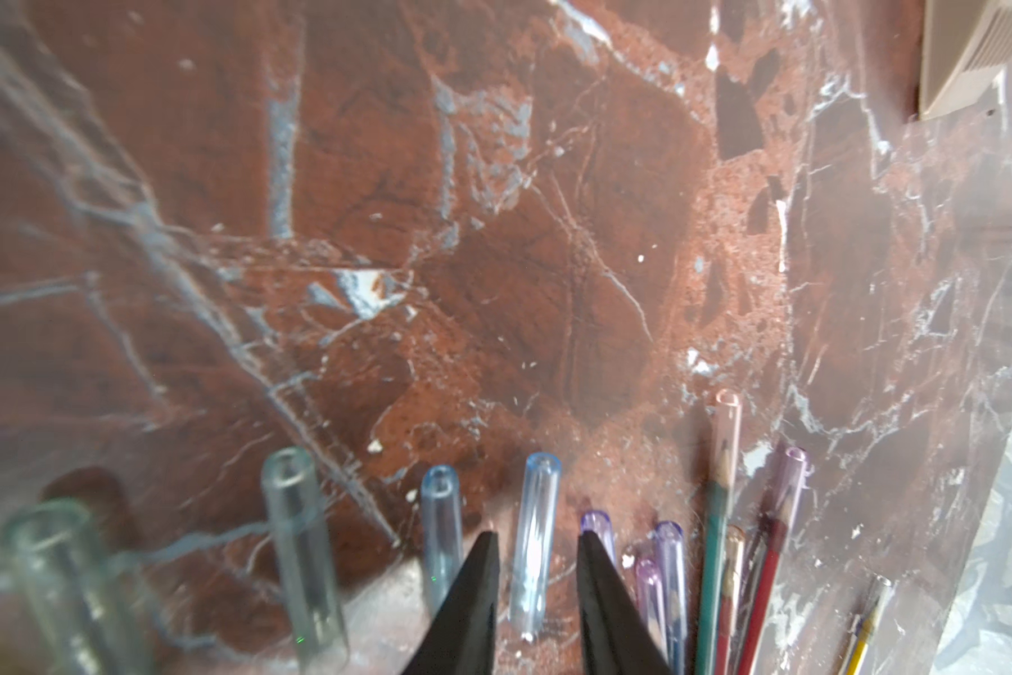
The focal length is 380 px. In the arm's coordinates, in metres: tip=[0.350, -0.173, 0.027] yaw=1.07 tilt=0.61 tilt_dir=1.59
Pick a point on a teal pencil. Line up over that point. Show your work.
Teal pencil: at (728, 404)
Going straight down, the gripper lands at: (513, 521)
Offset right in the picture ≈ 0.091 m
Offset up in the picture ≈ 0.015 m
Picture right, in the arm's axes = (cos(yaw), sin(yaw)) = (cos(1.07), sin(1.07)) = (0.480, 0.877)
Picture up, in the arm's axes = (-sin(yaw), cos(yaw)) = (-0.877, 0.480)
Move = offset right × picture right + offset up × picture up = 0.091 × (0.480, 0.877) + 0.015 × (-0.877, 0.480) = (0.031, 0.087) m
Goal = tip + move = (0.350, -0.173) + (0.031, 0.087) = (0.381, -0.086) m
Length of the move = √(0.031² + 0.087²) = 0.092 m
Lined up to begin with (within 0.02 m)? 0.092 ≥ 0.02, so no
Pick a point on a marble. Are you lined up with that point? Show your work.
Marble: at (406, 235)
Going straight down, the gripper lands at: (513, 521)
Offset right in the picture ≈ -0.025 m
Offset up in the picture ≈ 0.072 m
Picture right, in the arm's axes = (cos(yaw), sin(yaw)) = (cos(1.07), sin(1.07)) = (0.480, 0.877)
Picture up, in the arm's axes = (-sin(yaw), cos(yaw)) = (-0.877, 0.480)
Move = offset right × picture right + offset up × picture up = -0.025 × (0.480, 0.877) + 0.072 × (-0.877, 0.480) = (-0.075, 0.013) m
Goal = tip + move = (0.350, -0.173) + (-0.075, 0.013) = (0.275, -0.160) m
Length of the move = √((-0.075)² + 0.013²) = 0.076 m
Lined up (within 0.02 m)? 0.076 ≥ 0.02, so no
